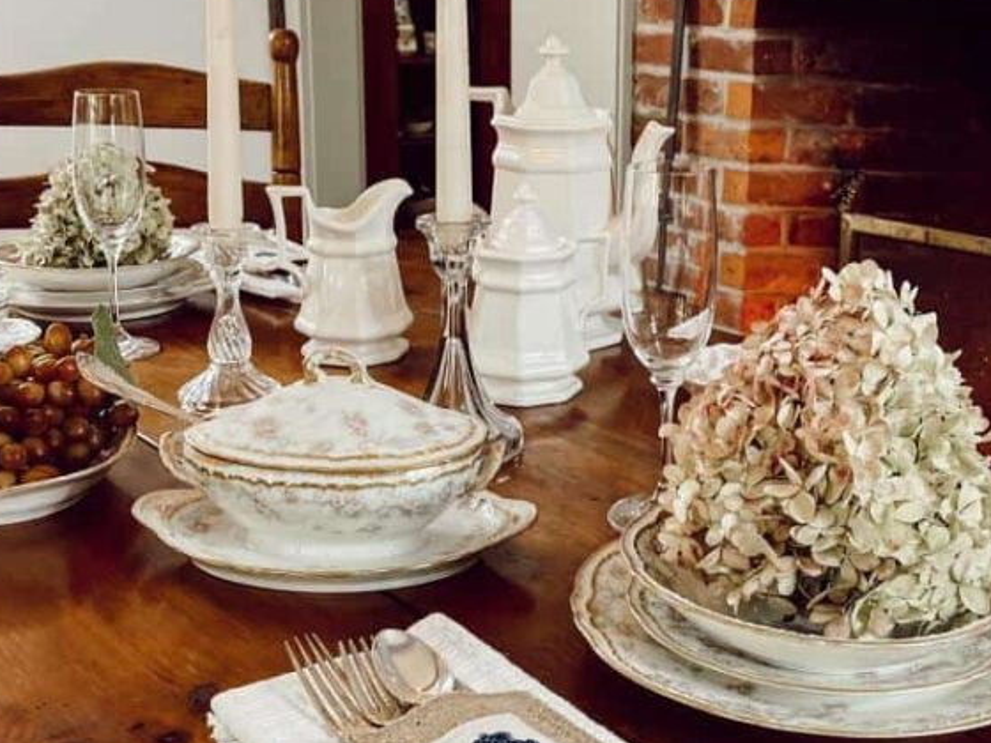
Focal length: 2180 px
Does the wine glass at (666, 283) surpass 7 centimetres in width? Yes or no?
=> no
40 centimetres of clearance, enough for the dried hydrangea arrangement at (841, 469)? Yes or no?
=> yes
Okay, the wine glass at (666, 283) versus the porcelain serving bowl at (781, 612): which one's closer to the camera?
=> the porcelain serving bowl
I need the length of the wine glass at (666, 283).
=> approx. 20.7 centimetres
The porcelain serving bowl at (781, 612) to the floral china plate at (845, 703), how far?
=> approx. 5.3 centimetres
